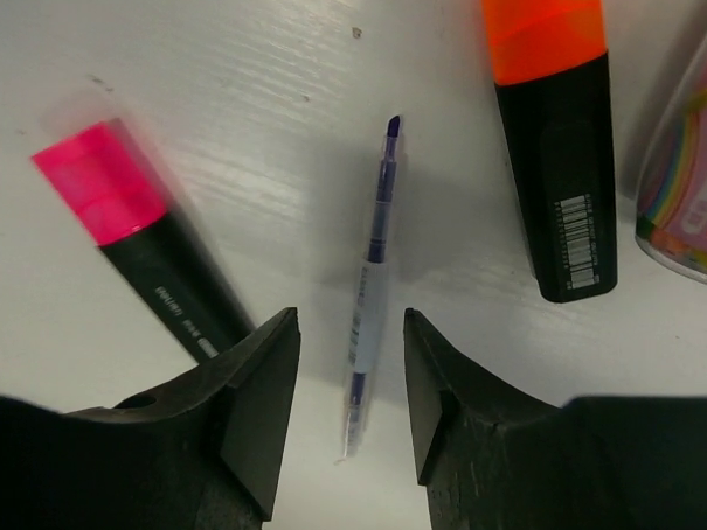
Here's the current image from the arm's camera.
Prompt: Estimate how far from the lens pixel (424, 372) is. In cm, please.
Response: 9.6 cm

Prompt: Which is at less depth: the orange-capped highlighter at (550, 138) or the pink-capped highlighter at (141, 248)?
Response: the orange-capped highlighter

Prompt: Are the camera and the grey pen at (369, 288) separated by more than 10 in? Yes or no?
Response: no

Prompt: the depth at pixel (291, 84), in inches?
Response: 5.1 in

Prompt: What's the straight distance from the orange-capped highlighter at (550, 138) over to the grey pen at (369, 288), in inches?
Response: 3.0 in

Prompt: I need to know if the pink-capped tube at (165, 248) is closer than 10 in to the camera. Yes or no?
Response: yes

